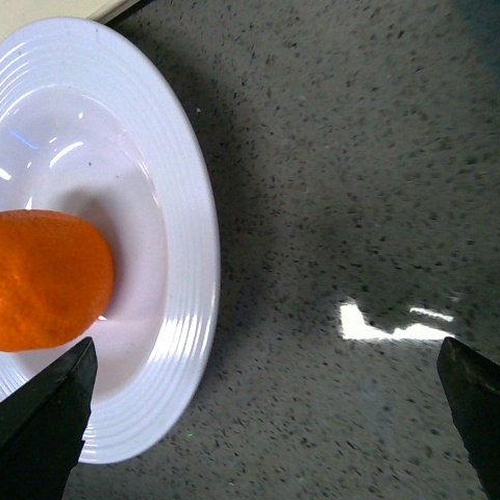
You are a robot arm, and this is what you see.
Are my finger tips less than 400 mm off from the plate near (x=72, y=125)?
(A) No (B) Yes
(B)
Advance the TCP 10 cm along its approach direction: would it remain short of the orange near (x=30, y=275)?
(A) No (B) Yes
(A)
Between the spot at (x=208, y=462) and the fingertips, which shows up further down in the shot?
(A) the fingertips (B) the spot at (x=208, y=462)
(B)
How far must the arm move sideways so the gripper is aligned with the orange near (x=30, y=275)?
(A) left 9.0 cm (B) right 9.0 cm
(A)
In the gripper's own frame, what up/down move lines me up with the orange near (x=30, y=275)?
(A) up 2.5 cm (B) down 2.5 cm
(B)
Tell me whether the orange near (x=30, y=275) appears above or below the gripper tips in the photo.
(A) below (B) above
(B)
